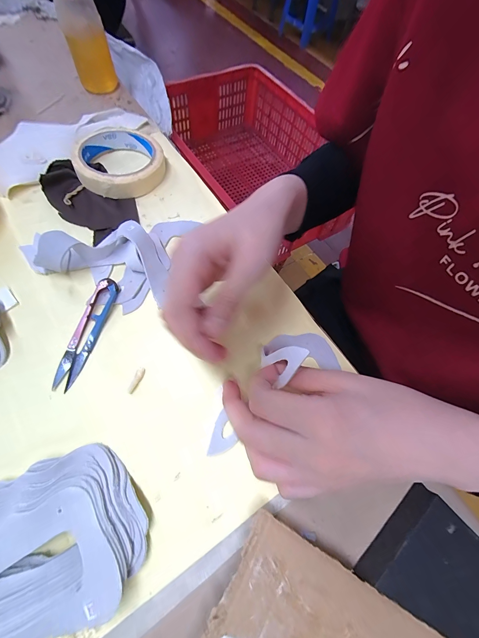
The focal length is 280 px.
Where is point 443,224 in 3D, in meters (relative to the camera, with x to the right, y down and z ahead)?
(0.156, -0.072, 0.214)

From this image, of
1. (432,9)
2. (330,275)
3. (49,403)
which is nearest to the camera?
(432,9)

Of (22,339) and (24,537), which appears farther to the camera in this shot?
(22,339)

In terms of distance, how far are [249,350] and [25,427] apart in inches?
7.22

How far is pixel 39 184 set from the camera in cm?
30.8

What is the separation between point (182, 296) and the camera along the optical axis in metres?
0.172

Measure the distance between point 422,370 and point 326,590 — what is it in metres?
0.187

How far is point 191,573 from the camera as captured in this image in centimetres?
18.3

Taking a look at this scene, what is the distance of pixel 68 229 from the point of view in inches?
11.51

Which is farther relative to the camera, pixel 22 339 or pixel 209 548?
pixel 22 339

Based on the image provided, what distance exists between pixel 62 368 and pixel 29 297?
0.081m

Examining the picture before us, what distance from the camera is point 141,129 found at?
371 millimetres

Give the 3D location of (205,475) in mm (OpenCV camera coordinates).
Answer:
(-26, 117, 209)

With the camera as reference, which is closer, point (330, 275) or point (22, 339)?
point (22, 339)

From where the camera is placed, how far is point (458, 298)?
0.222 meters

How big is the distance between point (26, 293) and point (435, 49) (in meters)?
0.357

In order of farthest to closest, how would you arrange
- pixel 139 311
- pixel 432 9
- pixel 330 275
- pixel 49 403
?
1. pixel 330 275
2. pixel 139 311
3. pixel 49 403
4. pixel 432 9

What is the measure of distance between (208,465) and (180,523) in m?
0.040

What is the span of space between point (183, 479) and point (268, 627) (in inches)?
3.65

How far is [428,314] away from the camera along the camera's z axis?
0.816 ft

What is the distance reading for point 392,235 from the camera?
0.843 feet

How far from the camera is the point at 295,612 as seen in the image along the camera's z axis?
16.0cm

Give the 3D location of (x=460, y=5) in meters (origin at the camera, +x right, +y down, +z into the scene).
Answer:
(0.126, -0.178, 0.160)
